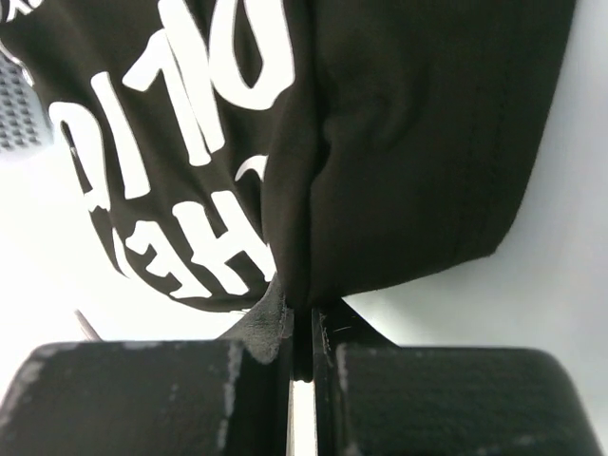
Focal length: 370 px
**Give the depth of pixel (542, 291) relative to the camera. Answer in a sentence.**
The camera is 10.6 cm from pixel (542, 291).

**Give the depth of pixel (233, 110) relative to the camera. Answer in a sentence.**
The camera is 12.5 cm from pixel (233, 110).

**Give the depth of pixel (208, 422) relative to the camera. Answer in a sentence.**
The camera is 3.0 cm from pixel (208, 422).

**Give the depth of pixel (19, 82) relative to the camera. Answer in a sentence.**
The camera is 39.9 cm from pixel (19, 82).

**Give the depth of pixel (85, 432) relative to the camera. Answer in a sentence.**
The camera is 3.0 cm from pixel (85, 432).

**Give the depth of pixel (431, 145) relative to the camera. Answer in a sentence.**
The camera is 10.1 cm from pixel (431, 145).

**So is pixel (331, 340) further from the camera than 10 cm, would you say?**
No.

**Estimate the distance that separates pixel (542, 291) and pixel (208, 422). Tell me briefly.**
Best guess: 10.7 cm.

